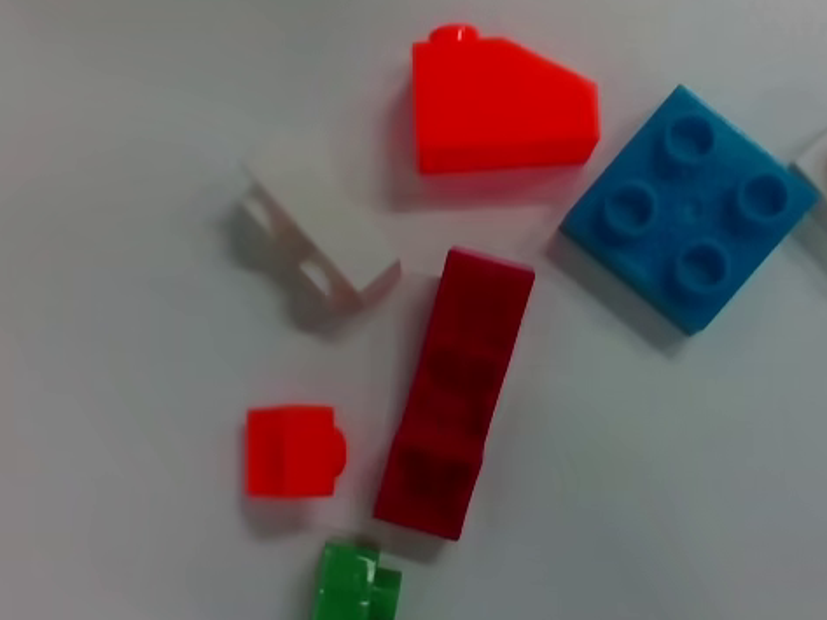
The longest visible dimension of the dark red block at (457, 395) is 4.8 cm.
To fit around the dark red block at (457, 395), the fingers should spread 1.5 cm.
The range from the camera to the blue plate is 18.6 cm.
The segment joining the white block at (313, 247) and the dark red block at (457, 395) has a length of 3.6 cm.
